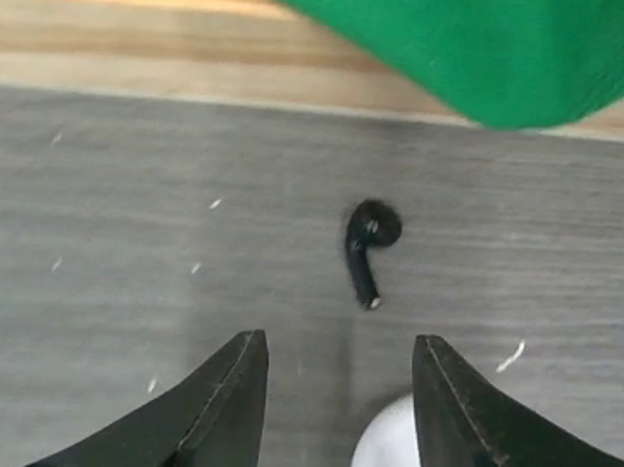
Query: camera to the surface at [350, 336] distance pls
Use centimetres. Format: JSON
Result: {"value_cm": 20.0}
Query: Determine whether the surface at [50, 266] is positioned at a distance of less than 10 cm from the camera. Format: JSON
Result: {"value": false}
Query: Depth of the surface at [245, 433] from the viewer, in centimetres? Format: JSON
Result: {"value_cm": 12.5}
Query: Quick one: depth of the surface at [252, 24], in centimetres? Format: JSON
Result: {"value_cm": 17.6}
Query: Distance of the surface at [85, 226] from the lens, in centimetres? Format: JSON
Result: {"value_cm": 20.7}
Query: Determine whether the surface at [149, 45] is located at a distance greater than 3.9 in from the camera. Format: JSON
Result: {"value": true}
